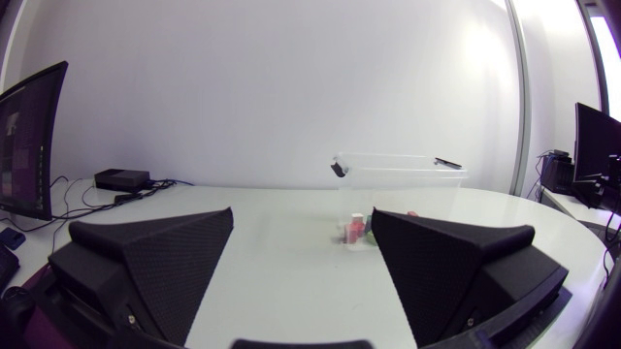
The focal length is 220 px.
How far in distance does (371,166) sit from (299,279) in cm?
32.9

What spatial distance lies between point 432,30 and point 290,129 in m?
0.79

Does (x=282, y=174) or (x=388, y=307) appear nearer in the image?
(x=388, y=307)

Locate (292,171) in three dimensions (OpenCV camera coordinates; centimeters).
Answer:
(-3.3, 4.8, 81.0)

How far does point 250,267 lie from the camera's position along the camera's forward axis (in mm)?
348

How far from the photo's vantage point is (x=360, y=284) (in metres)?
0.31

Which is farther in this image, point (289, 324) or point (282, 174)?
point (282, 174)

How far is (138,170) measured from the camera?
756 mm

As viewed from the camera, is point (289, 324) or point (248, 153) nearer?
point (289, 324)

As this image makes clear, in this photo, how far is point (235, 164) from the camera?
31.02 inches

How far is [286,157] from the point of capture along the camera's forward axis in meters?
0.80

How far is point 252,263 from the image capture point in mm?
361

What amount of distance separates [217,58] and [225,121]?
0.24 meters

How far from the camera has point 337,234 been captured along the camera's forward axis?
0.48 metres

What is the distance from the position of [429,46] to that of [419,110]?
1.005ft

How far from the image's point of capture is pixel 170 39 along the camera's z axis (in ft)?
2.21

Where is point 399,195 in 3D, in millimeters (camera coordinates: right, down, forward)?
(182, 69, 378)
